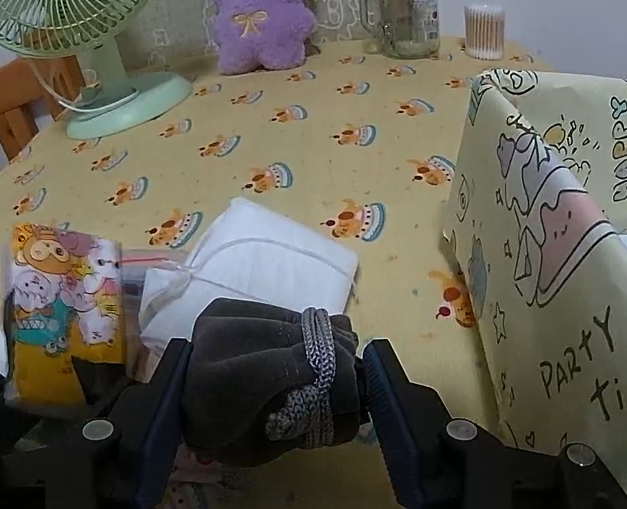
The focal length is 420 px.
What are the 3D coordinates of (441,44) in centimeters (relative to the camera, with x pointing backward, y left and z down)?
(-53.1, -19.1, -30.0)

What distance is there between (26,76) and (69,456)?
2.445ft

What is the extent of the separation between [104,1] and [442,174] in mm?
353

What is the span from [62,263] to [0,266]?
0.189 m

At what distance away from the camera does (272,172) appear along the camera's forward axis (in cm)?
29.7

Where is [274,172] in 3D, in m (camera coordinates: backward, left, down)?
(-0.297, 0.028, -0.059)

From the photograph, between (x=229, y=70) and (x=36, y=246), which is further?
(x=229, y=70)

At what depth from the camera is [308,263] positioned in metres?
0.181

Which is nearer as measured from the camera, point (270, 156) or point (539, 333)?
point (539, 333)

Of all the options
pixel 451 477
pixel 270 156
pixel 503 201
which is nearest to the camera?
pixel 451 477

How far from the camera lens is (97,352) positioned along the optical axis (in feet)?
0.427

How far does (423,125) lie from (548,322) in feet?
0.890

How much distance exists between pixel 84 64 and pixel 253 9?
0.343 meters

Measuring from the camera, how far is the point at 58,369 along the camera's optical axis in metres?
0.119

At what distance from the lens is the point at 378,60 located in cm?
48.8

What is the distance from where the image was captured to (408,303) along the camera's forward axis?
194mm

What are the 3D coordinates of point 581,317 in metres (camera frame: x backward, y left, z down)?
(-0.077, -0.058, 0.014)

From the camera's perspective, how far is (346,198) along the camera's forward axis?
0.865 feet

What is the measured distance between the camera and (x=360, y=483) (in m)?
0.133

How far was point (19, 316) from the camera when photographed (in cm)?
11.5

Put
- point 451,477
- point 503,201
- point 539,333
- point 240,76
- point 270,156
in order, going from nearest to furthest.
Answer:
1. point 451,477
2. point 539,333
3. point 503,201
4. point 270,156
5. point 240,76

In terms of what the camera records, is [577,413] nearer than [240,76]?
Yes

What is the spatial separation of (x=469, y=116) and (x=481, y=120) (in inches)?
0.58
